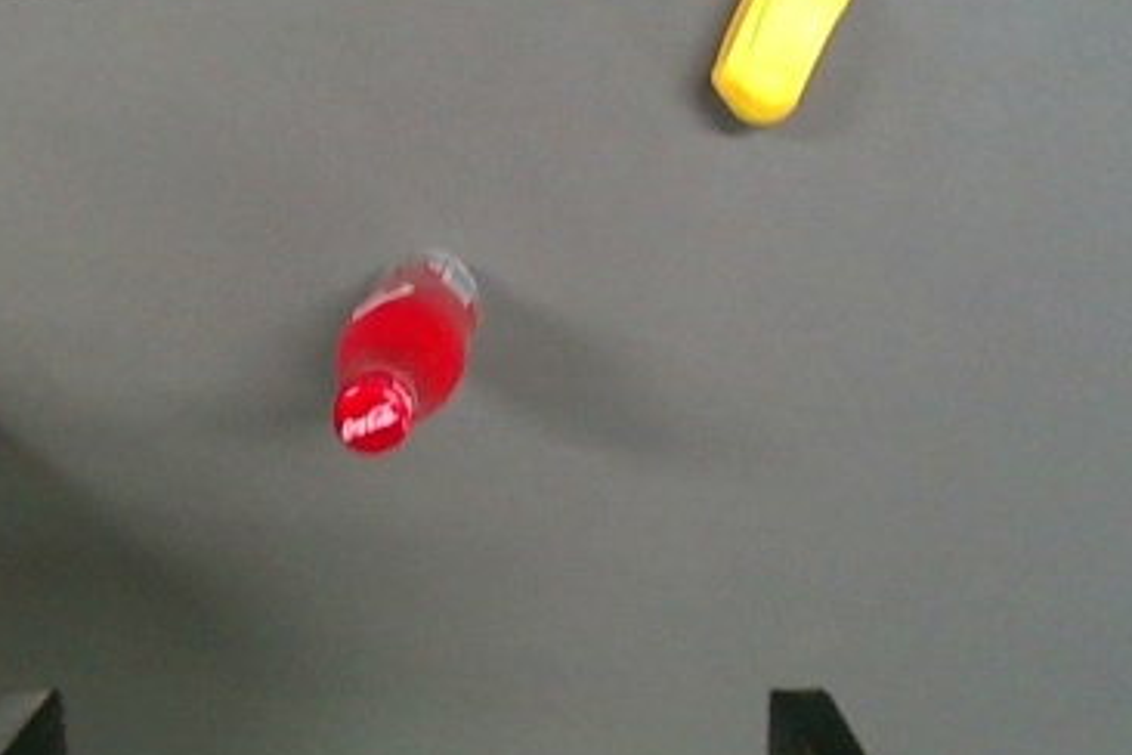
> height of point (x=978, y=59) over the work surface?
0 mm
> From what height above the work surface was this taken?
567 mm
